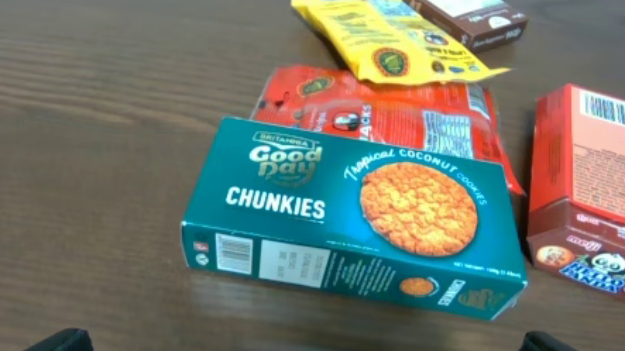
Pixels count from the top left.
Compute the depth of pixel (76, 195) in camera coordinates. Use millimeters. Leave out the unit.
264
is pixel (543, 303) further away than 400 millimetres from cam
no
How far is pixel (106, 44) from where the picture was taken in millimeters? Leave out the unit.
368
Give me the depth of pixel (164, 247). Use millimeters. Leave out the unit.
248
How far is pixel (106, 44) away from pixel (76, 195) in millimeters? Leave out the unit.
159
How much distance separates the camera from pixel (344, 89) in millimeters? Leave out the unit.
315
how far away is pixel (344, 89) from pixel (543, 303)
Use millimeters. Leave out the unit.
179
